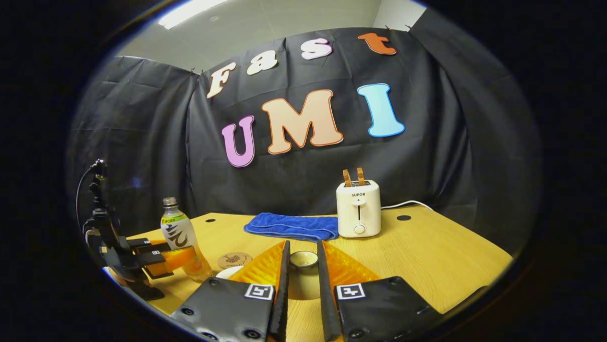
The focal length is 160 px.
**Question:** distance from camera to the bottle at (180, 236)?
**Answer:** 19.0 cm.

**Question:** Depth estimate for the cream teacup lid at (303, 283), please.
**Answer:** 9.0 cm.

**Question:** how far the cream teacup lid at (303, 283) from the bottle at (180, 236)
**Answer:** 23.6 cm.

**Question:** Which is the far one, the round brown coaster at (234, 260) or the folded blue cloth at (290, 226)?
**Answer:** The folded blue cloth.

